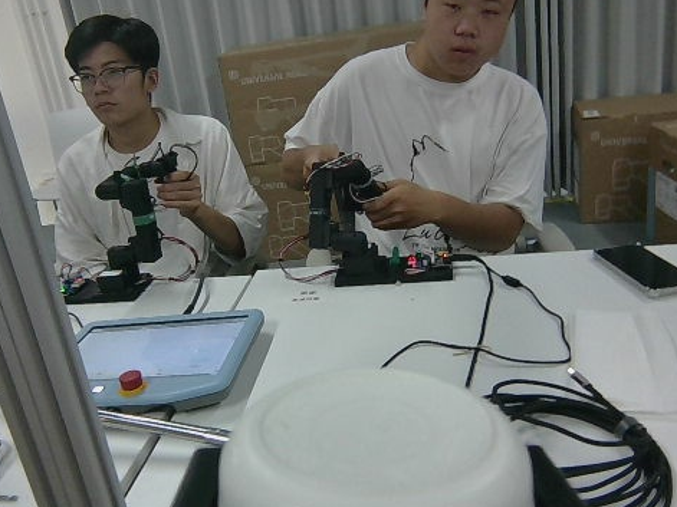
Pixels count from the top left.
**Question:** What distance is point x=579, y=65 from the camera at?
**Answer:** 311.5 cm

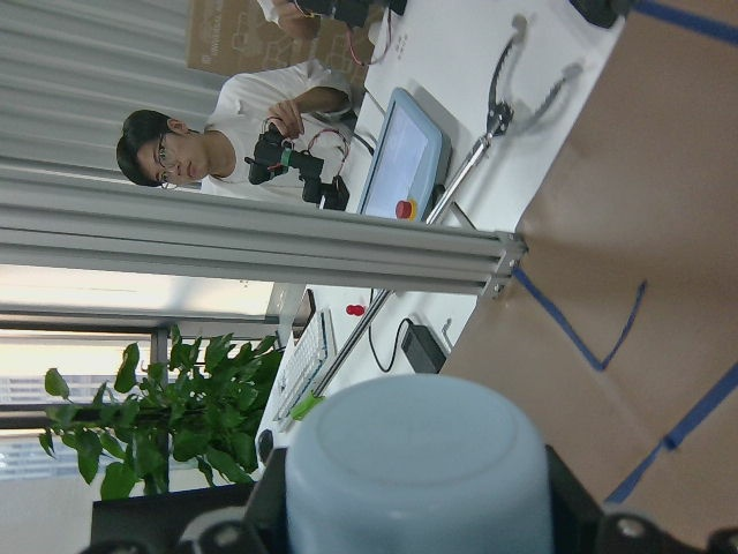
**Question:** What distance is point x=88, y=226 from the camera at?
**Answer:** 37.5 cm

